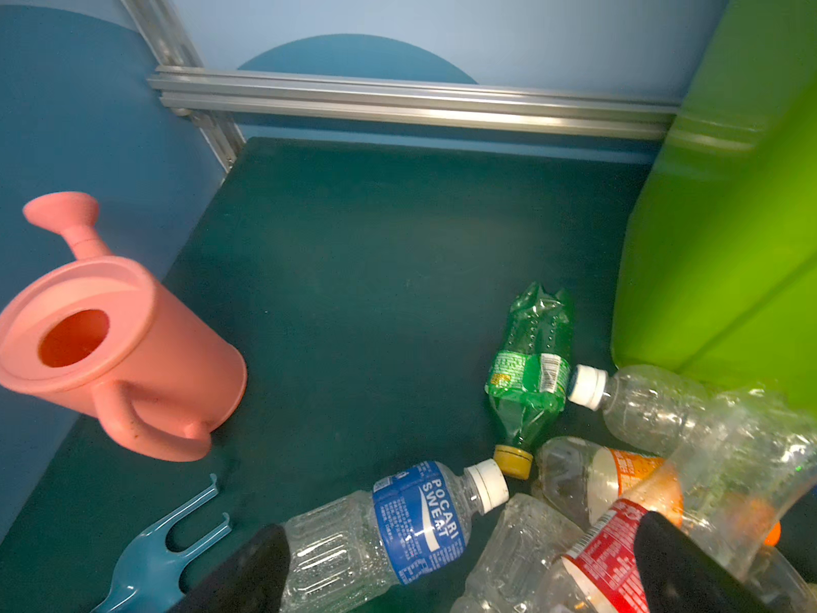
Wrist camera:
If a detector's box slid from the green bottle @ (529, 373) onto the white-capped bottle @ (365, 543) by mistake, did it slide left or right?
1: left 2: right
Answer: 1
On a slide of this picture viewed from its printed side, which way from the green bottle @ (529, 373) is the white-capped bottle @ (365, 543), left or right?
1: right 2: left
Answer: 2
